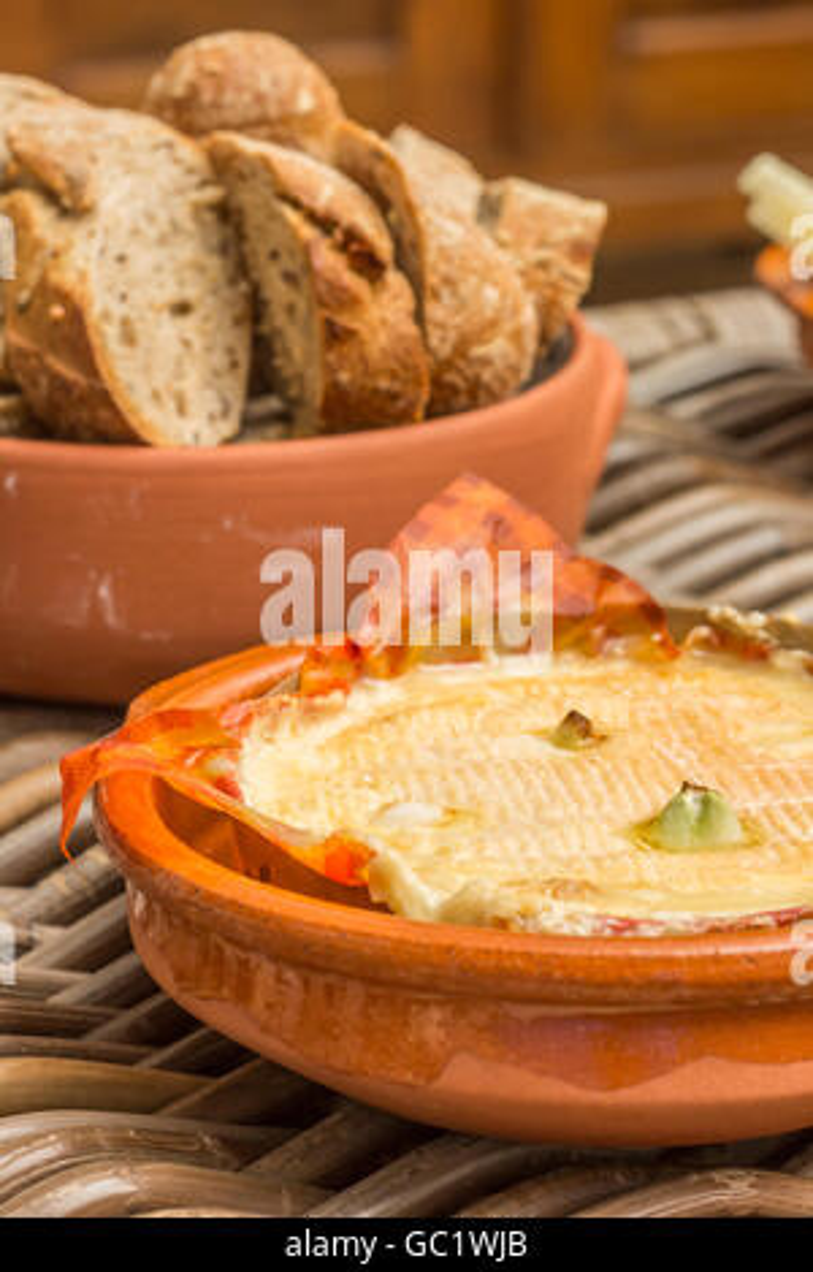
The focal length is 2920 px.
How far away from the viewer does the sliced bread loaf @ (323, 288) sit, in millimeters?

Estimated at 646mm.

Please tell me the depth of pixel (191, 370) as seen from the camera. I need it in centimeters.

I'd say 65.8cm.

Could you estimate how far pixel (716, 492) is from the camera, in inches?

It's about 30.7in away.

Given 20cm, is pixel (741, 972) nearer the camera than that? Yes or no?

No

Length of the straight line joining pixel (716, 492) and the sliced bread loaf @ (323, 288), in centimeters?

~17.1cm

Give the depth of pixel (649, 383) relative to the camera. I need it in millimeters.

Depth: 858mm.

